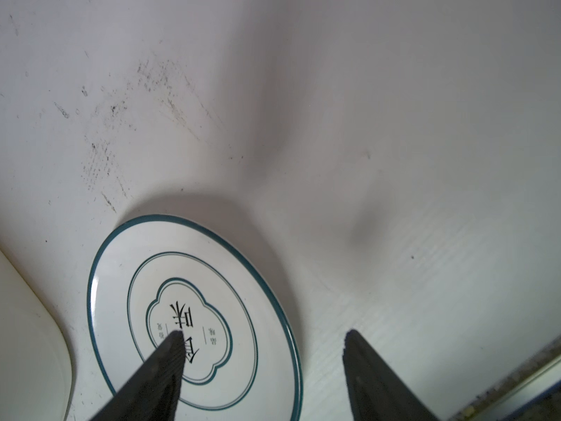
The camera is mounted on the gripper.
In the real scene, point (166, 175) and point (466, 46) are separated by 17.6 centimeters, point to point.
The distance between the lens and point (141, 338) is 18.9 centimeters.
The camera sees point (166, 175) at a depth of 16.4 centimeters.
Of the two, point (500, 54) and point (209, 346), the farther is point (209, 346).
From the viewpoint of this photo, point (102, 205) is 18.7 centimeters away.
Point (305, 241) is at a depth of 14.0 centimeters.
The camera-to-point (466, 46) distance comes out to 10.6 centimeters.
